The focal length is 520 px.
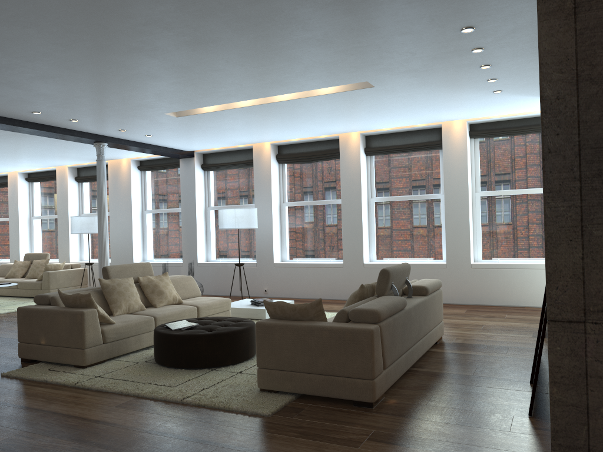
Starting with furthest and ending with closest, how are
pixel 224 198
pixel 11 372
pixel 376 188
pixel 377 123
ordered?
pixel 224 198 > pixel 376 188 > pixel 377 123 > pixel 11 372

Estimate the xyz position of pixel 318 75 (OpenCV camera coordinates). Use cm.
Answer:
(18, -164, 568)

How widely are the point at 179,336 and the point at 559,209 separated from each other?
4.05 metres

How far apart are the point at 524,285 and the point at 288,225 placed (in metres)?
4.45

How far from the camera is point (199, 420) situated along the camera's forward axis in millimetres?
3682

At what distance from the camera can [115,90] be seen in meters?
6.07

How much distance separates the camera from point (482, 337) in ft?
19.9

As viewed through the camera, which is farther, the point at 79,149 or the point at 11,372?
the point at 79,149

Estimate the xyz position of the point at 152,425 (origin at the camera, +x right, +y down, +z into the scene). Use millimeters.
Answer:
(-1027, 1381, 3607)

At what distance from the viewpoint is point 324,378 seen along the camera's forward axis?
13.0ft

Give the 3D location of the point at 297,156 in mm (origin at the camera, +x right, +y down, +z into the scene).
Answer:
(-86, -1353, 10129)

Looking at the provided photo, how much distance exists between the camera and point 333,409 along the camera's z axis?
3.81 meters

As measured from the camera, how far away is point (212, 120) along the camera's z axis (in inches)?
311

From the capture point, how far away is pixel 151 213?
1194 centimetres

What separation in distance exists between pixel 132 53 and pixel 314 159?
5.51m

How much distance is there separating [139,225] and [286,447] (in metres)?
9.59

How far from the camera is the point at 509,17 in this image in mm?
4240

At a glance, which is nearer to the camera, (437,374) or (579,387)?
(579,387)

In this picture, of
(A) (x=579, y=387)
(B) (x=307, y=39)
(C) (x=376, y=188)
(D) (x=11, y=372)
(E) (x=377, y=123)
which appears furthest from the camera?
(C) (x=376, y=188)

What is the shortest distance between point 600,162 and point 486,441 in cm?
223

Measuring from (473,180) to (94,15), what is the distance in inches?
261

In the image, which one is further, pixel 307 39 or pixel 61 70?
pixel 61 70

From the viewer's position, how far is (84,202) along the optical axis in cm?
1294
